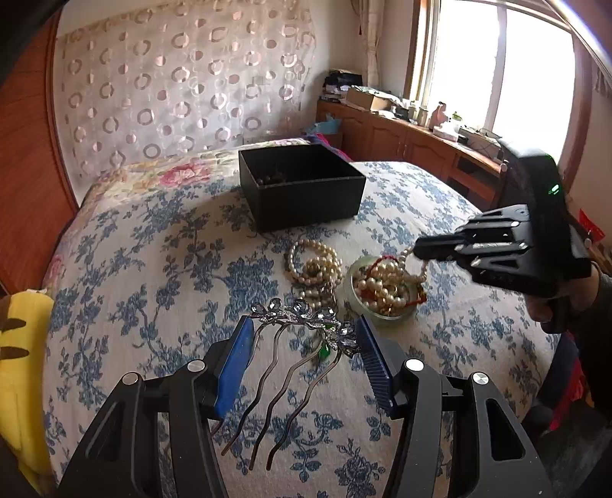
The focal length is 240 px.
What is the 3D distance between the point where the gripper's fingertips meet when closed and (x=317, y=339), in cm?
4.9

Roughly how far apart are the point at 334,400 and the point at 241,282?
4.97 inches

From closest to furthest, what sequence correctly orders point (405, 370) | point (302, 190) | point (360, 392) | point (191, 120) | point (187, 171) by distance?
point (405, 370), point (360, 392), point (302, 190), point (187, 171), point (191, 120)

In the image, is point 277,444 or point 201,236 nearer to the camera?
point 277,444

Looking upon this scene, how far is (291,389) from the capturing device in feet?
0.467

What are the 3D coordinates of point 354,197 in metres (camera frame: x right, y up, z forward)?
(0.058, 0.075, 0.268)

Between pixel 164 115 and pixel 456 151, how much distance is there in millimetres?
2141

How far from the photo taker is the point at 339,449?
113mm

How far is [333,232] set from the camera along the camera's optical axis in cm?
26.8

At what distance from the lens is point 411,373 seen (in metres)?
0.070

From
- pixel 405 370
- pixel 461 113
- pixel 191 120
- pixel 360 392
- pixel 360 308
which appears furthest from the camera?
pixel 191 120

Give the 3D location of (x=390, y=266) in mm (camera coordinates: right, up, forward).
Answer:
(77, -5, 204)

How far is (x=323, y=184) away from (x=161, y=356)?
221 mm

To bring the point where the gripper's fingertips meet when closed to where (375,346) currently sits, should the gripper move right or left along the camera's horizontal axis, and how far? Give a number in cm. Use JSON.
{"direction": "right", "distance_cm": 2.9}

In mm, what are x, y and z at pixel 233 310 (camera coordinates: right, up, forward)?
(-59, -41, 183)

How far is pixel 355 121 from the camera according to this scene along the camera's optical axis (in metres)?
1.668

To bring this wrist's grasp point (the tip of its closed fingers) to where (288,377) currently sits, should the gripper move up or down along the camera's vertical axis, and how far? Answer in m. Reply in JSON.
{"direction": "down", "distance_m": 0.046}

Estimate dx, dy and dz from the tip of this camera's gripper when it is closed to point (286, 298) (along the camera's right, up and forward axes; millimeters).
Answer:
(-16, 3, 67)

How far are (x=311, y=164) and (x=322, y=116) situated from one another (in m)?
2.075

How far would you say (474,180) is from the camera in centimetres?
100.9

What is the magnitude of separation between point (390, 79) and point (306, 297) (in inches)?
90.77

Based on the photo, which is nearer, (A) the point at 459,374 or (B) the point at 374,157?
(A) the point at 459,374

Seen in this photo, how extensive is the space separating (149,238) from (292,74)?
7.179 feet

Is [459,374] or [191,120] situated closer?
[459,374]

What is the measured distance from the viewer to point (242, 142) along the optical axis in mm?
1949

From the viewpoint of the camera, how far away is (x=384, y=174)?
412 mm

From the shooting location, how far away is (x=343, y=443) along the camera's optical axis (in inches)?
4.57
